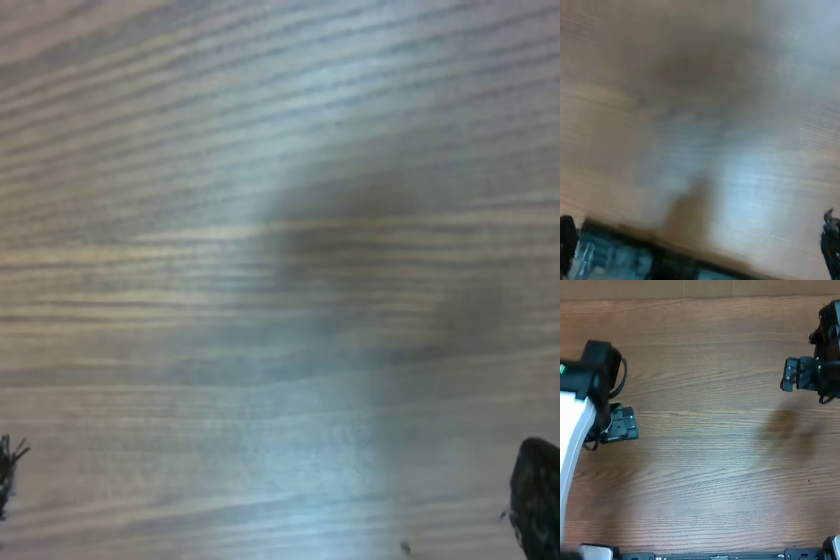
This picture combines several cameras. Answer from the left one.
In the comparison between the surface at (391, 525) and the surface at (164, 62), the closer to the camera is the surface at (164, 62).
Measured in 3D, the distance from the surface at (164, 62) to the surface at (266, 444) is 213 mm.
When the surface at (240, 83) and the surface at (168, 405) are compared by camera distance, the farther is the surface at (168, 405).
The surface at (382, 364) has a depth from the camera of 272 mm.
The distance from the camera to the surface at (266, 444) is 292 mm.
